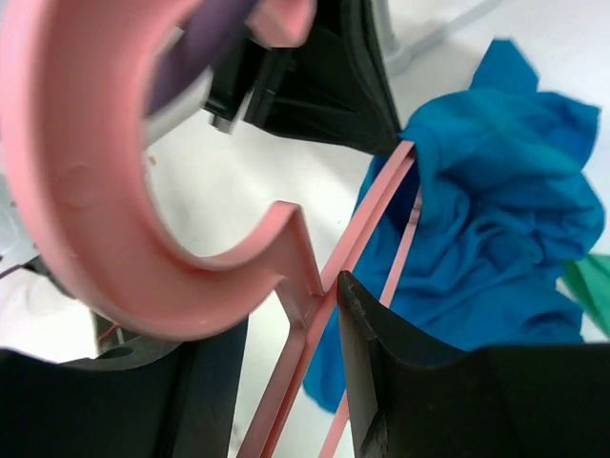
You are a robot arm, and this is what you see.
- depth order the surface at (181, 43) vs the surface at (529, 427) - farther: surface at (181, 43)
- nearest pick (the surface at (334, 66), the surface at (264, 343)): surface at (334, 66)
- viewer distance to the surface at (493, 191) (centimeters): 29.7
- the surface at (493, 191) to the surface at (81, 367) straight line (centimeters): 31.2
